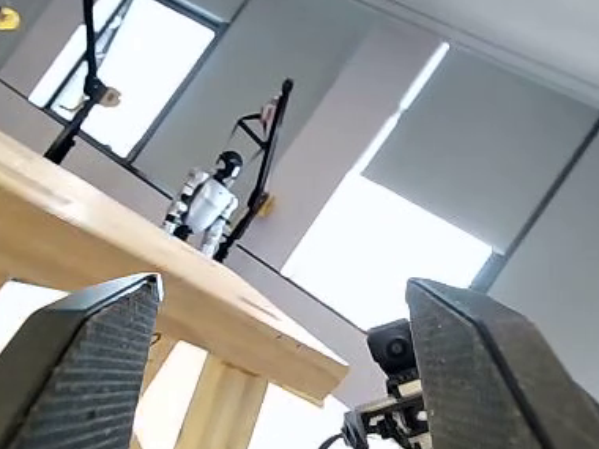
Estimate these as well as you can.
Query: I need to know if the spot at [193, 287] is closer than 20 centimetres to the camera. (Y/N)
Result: Y
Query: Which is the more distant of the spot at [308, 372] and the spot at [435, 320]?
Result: the spot at [308, 372]
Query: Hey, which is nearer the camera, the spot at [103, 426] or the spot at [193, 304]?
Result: the spot at [103, 426]
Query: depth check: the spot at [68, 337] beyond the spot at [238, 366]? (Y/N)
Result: N
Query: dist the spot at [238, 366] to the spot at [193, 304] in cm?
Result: 4.7 centimetres
